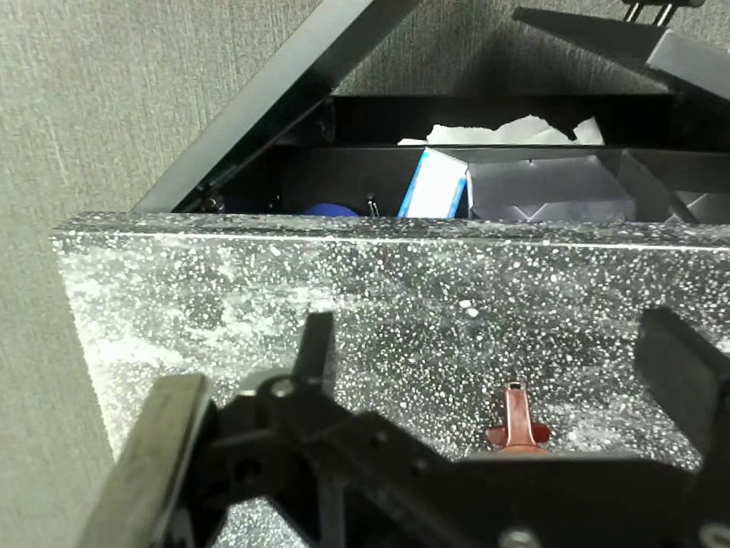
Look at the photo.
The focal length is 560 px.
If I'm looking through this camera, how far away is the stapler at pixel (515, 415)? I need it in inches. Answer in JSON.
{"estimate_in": 12.7}

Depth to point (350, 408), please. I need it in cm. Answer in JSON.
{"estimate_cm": 10.9}

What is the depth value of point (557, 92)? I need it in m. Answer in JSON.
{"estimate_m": 1.079}

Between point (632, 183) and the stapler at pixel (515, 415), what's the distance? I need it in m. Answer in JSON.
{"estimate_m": 0.354}

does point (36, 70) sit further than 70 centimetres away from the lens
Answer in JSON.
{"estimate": true}

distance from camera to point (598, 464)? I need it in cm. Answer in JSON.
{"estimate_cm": 9.6}

